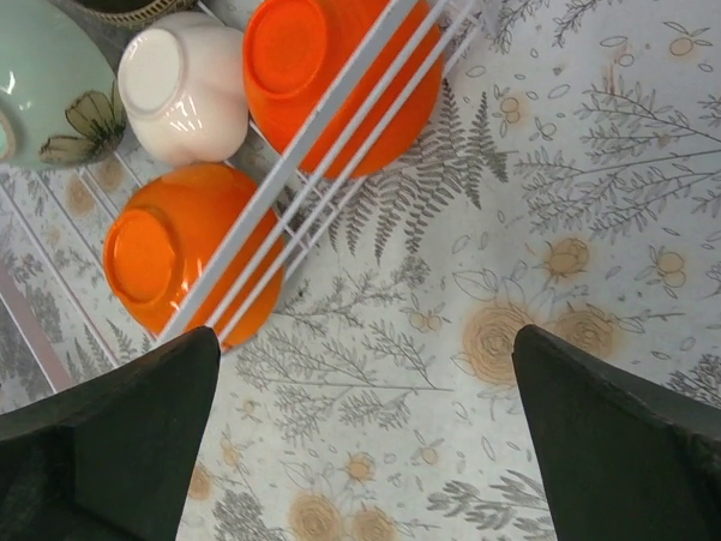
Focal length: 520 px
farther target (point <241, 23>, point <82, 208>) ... point <82, 208>
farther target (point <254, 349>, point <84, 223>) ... point <84, 223>
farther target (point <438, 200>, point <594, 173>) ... point <438, 200>
